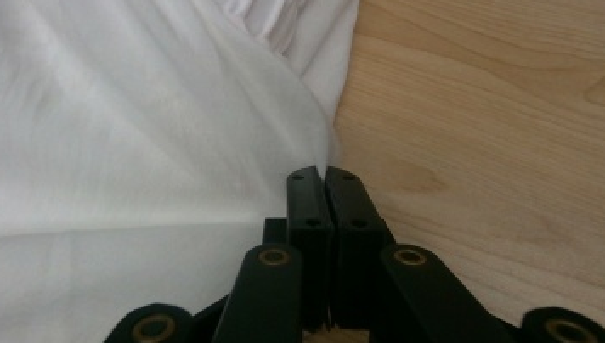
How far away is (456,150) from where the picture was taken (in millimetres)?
125

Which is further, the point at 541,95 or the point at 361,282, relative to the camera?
the point at 541,95

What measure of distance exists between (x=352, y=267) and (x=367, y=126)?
0.220 ft

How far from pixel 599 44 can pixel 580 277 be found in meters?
0.091

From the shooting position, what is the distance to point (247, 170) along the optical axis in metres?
0.103

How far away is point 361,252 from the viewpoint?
0.244 ft

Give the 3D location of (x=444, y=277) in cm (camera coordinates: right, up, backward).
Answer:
(2.5, -1.9, -6.6)

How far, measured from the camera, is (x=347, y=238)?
2.91 inches

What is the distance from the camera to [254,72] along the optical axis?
12.2 centimetres

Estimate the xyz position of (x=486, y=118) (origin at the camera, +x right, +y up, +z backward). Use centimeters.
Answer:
(6.3, 1.8, -13.0)

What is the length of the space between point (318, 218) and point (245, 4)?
0.336 feet

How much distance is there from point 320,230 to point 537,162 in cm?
8.7

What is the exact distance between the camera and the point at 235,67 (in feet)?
0.407

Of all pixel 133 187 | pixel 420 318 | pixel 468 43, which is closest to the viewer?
pixel 420 318

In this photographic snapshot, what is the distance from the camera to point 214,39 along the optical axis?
0.435 ft

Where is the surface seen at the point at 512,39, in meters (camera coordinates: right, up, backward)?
(0.080, 0.050, -0.146)

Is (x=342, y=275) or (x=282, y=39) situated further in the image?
(x=282, y=39)

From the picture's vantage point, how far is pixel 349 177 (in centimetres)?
9.9

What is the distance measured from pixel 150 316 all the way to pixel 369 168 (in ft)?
0.275

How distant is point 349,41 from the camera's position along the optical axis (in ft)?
0.463

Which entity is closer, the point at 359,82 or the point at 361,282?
the point at 361,282

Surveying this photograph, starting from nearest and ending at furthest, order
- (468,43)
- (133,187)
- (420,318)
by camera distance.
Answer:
(420,318)
(133,187)
(468,43)

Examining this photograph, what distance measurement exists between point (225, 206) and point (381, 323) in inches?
1.93
